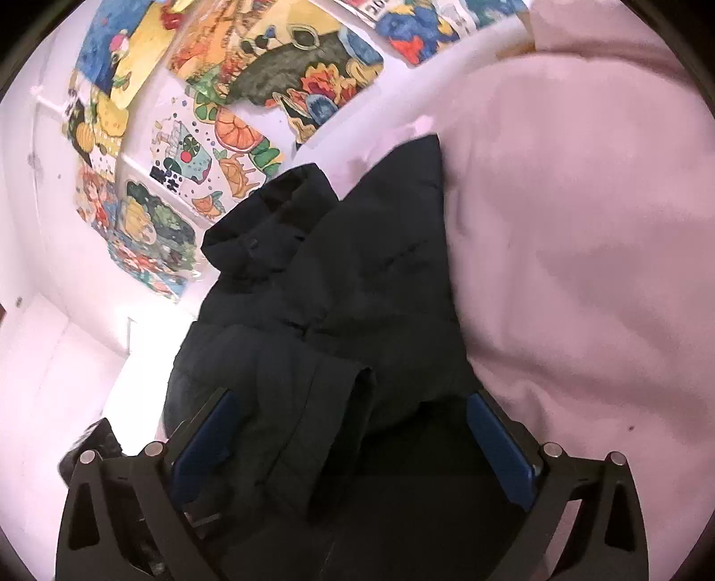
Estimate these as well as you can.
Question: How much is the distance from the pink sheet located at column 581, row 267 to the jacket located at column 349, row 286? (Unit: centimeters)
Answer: approx. 16.5 cm

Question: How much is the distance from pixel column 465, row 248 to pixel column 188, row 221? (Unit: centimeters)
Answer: approx. 68.7 cm

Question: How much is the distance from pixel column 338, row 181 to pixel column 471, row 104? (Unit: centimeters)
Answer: approx. 25.8 cm

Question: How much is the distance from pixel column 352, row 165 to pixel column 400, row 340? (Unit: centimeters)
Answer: approx. 33.2 cm

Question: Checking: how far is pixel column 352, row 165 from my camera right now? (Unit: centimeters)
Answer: approx. 38.5 cm

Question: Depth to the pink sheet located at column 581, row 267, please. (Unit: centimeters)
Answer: approx. 8.9 cm

